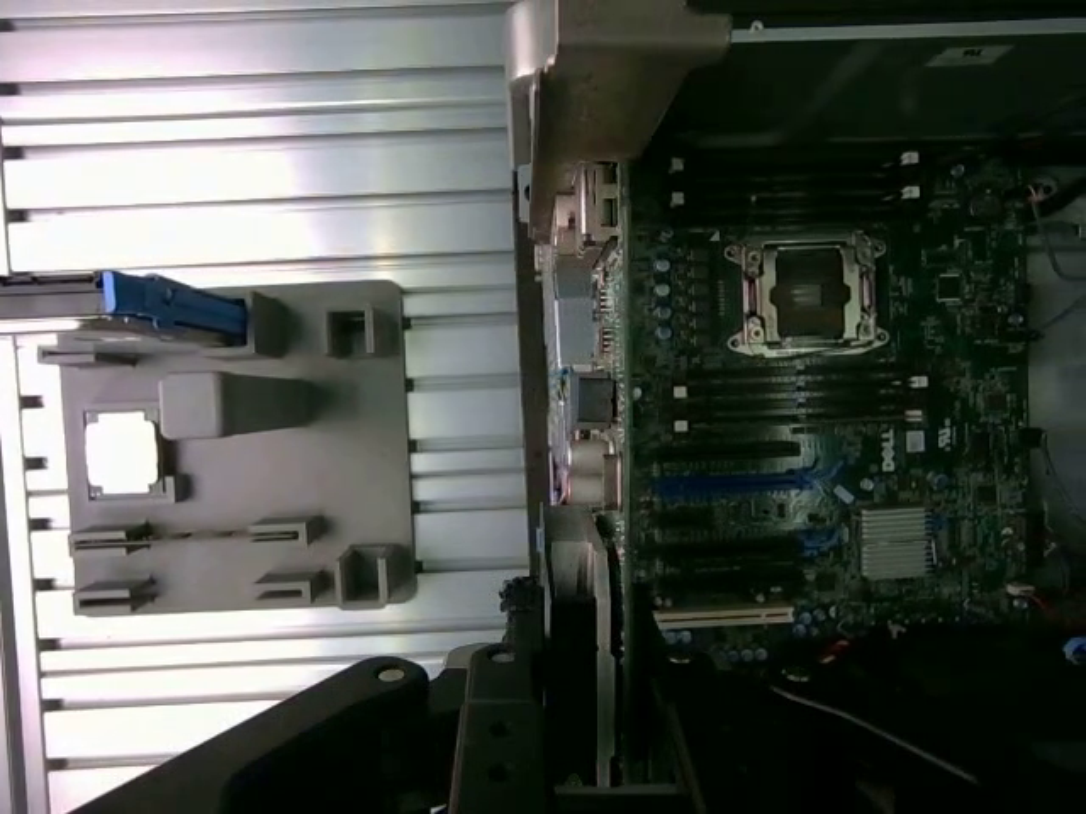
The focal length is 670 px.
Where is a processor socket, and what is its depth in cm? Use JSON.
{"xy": [808, 284], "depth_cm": 41.3}
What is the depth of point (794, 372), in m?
0.415
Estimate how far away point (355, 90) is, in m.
0.425
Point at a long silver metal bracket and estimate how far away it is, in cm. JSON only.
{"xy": [579, 114], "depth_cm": 11.9}
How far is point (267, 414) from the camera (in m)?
0.354
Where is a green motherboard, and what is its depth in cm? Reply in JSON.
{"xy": [827, 440], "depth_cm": 41.8}
